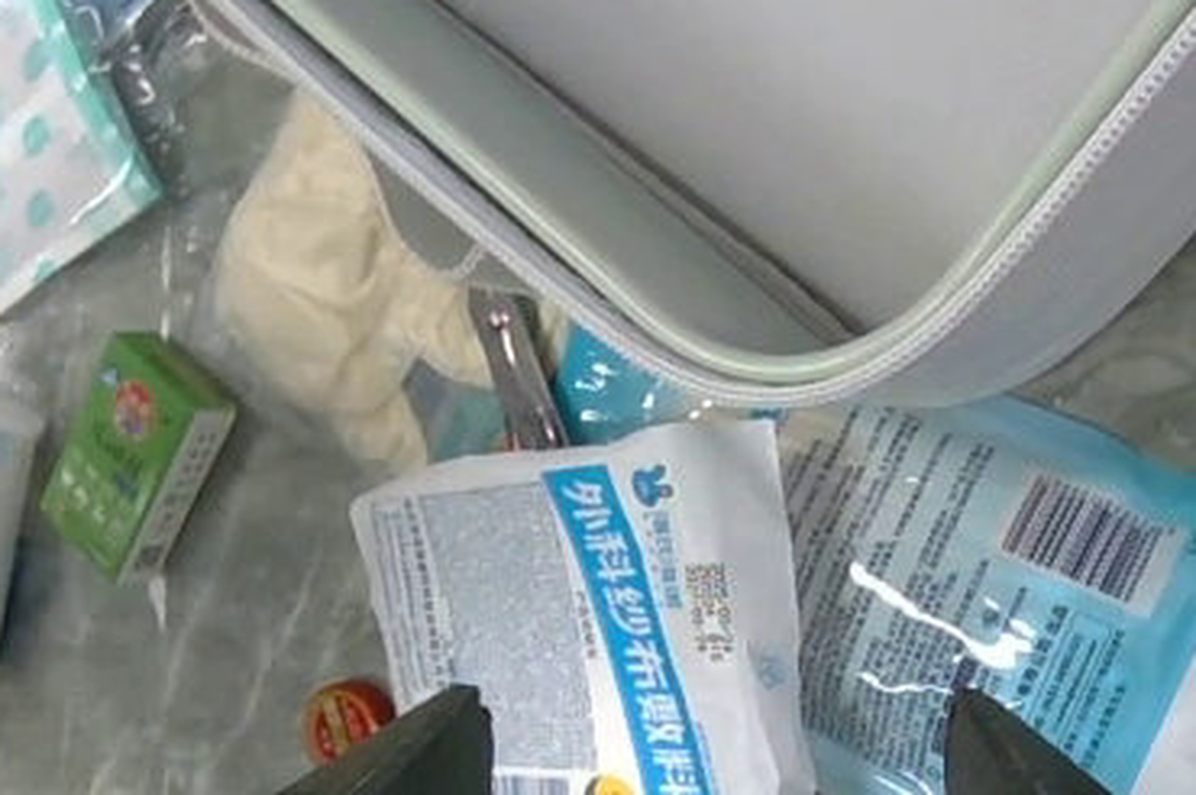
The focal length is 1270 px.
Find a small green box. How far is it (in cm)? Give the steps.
Location: (160, 415)
Opposite edges: (86, 555), (186, 352)
Size in pixels = √((186 - 86)² + (555 - 352)²) = 226 px
Physical size ≈ 6.1 cm
Depth = focal length × physical size / size in pixels = 1270 × 6.1 / 226 = 34.3 cm
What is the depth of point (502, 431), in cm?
29.6
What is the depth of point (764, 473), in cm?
24.3
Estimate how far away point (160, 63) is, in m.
0.326
